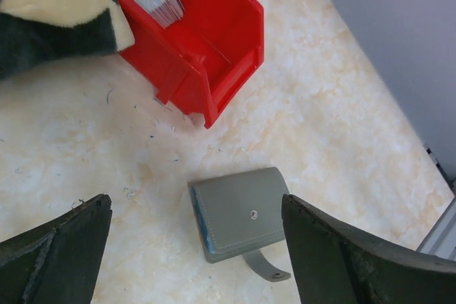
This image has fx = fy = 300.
how far left-right is the red bin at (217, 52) relative to the hand
Roughly is fine. Answer: 1 in right.
How much reach is still needed along the approach axis to get level with the red bin? Roughly is fine. Answer: ~10 in.
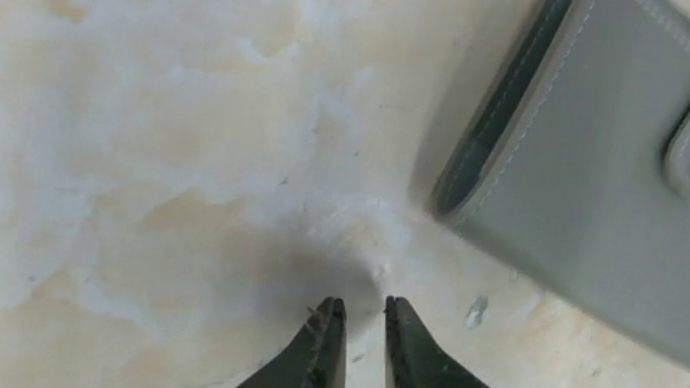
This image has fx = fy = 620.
how far left-right is the grey card holder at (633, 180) relative to the hand
Roughly is fine. Answer: 3 in right.
